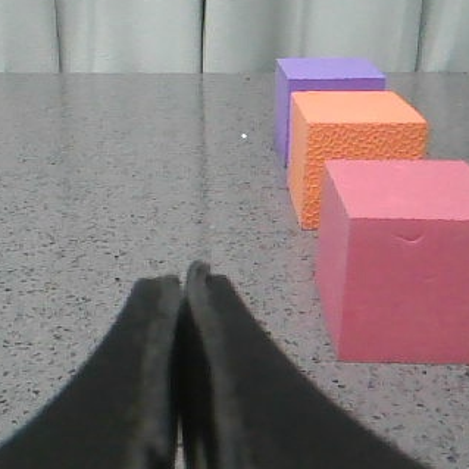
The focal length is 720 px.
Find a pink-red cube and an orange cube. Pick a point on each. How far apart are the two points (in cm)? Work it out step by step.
Pink-red cube: pixel (419, 237), depth ≈ 25.4 cm
Orange cube: pixel (334, 124), depth ≈ 36.1 cm
Gap in the image plane ≈ 4.5 cm
Depth gap = 36.1 − 25.4 = 10.7 cm
Distance = √(gap in the image plane² + depth gap²) = √(4.5² + 10.7²) = 11.6 cm
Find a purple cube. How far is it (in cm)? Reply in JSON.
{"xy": [299, 72], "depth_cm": 46.4}
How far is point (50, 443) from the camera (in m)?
0.07
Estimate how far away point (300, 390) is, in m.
0.08
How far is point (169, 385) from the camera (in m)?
0.09
